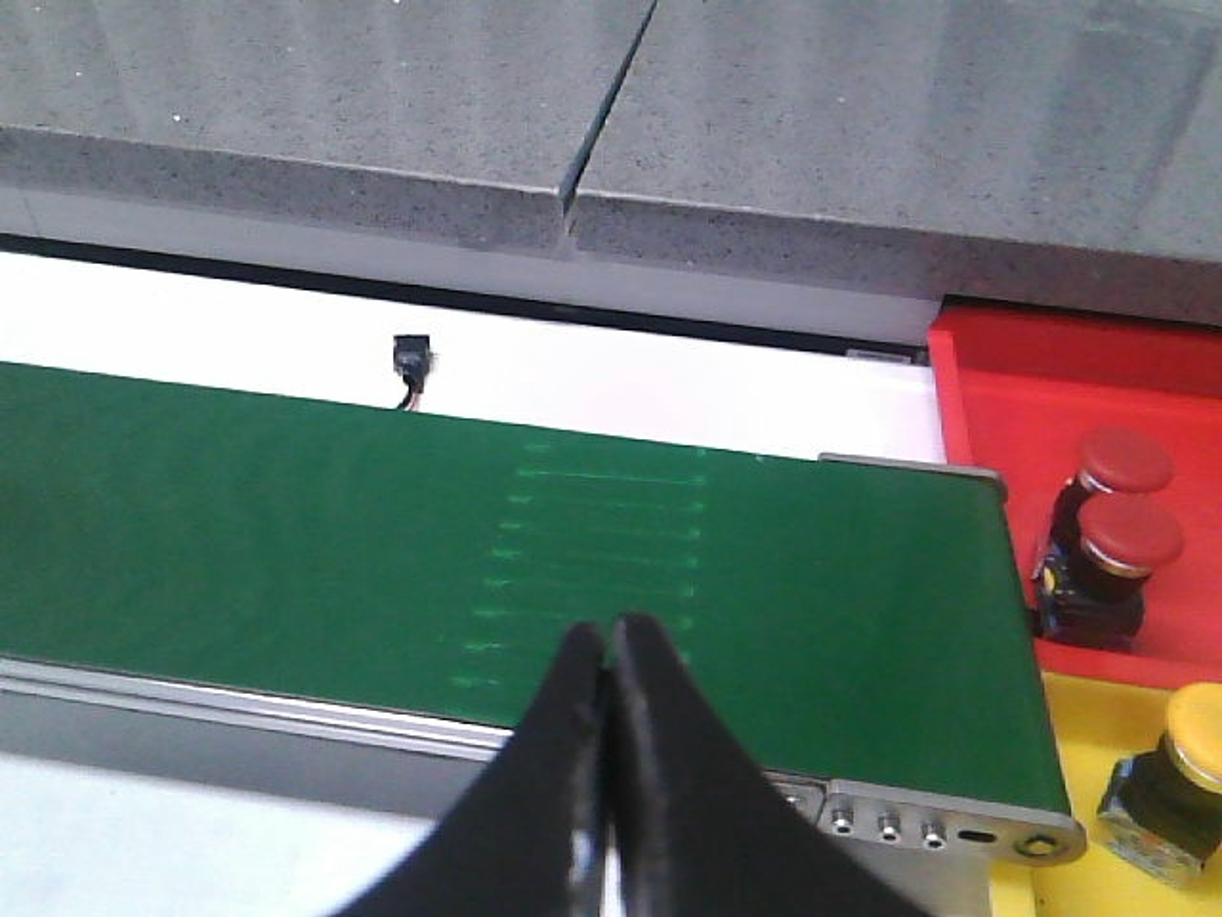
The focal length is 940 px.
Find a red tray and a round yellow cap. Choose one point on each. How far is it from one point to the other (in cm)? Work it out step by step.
Red tray: at (1028, 377), depth ≈ 55.5 cm
Round yellow cap: at (1194, 711), depth ≈ 31.1 cm
Offset in the image plane ≈ 13.6 cm
Depth offset = 55.5 − 31.1 = 24.4 cm
Straight-line distance = √(offset in the image plane² + depth offset²) = √(13.6² + 24.4²) = 27.9 cm
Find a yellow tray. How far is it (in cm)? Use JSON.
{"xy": [1104, 721], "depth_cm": 38.0}
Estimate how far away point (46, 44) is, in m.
0.657
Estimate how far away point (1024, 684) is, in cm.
32.8
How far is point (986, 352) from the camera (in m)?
0.552
